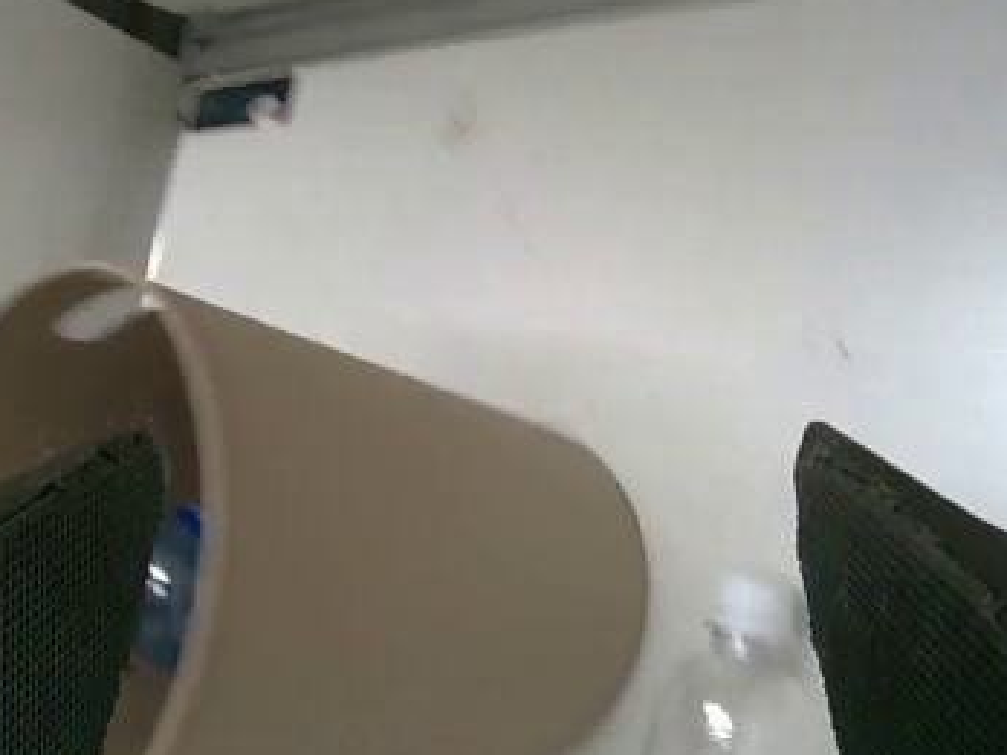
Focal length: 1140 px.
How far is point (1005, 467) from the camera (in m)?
0.415
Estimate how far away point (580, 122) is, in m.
0.576
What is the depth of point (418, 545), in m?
0.370
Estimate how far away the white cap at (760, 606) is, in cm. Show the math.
Physical size ≈ 2.8 cm
Edges: (751, 641), (770, 574)
Apparent size = √((770 - 751)² + (641 - 574)²) = 70 px
Distance from the camera = focal length × physical size / apparent size = 1140 × 2.8 / 70 = 45.6 cm
